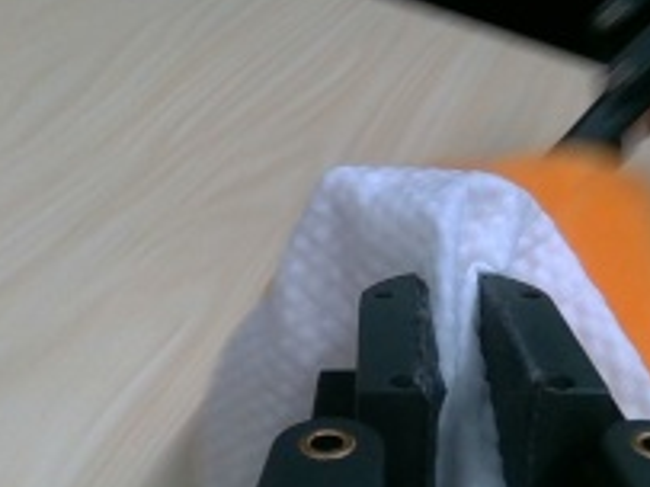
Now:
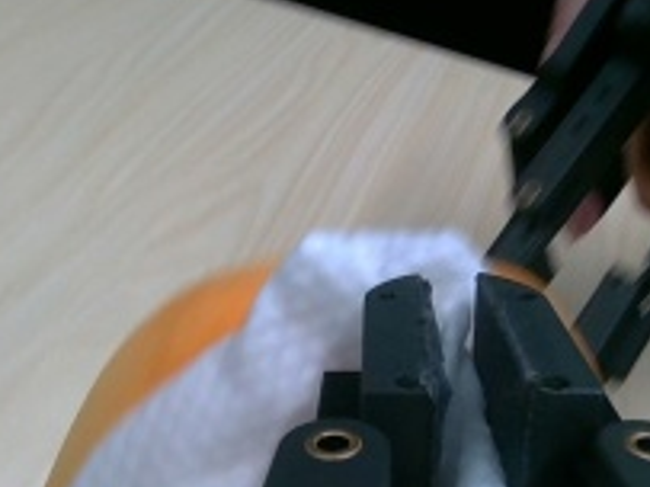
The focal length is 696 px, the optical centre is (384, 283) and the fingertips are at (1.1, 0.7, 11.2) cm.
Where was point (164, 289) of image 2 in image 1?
[230, 237]
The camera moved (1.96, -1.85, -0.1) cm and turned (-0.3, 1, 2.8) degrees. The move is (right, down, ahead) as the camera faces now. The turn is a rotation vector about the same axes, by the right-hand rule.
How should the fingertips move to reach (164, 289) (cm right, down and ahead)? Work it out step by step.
In image 1: (230, 237)
Lens distortion: small
Corrected for the turn = (230, 237) rotated by (0.3, -1, -2.8) degrees = (215, 241)
Disparity in x = 215 - 164 = 51 px
Pixels from centre = 215 - 384 = -169 px
Depth = (focal length × move right - pixels from centre × move ahead) / disparity = (696 × 1.96 - (-169) × (-0.1)) / 51 = (1364.16 - 16.9) / 51 = 1347.26 / 51 = 26.4 cm
Right of the camera = (x - centre x) × depth / focal length = (164 - 384) × 26.4 / 696 = -8.3 cm
Down from the camera = (y - centre y) × depth / focal length = (289 - 283) × 26.4 / 696 = 0.2 cm
Offset = (right, down, depth) - fingertips = (-8.3, 0.2, 26.4) - (1.1, 0.7, 11.2) = (-9.4, -0.5, 15.2) cm
Between the fingers? no
